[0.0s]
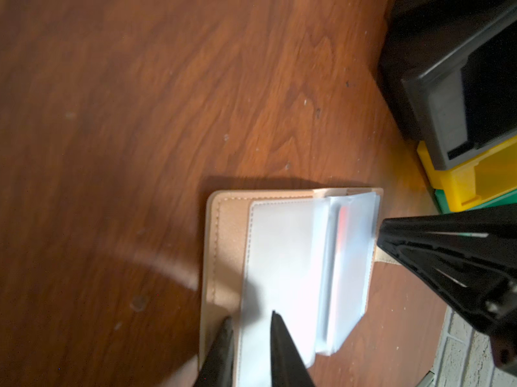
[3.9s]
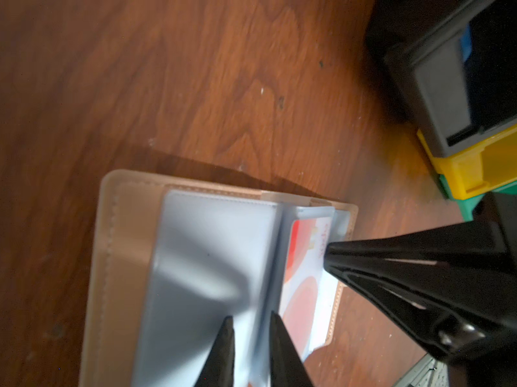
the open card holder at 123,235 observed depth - 7 cm.
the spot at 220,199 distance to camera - 9 cm.
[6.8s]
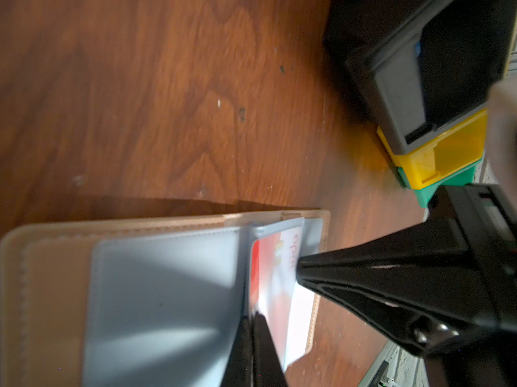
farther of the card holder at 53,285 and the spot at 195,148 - The spot at 195,148.
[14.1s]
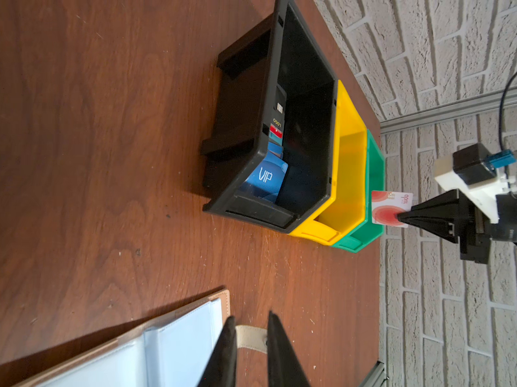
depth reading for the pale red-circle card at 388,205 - 39 cm.
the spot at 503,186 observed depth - 29 cm.
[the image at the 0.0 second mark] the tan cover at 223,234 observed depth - 9 cm.
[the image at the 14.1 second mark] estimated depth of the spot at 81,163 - 14 cm.
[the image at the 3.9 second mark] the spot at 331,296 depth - 17 cm.
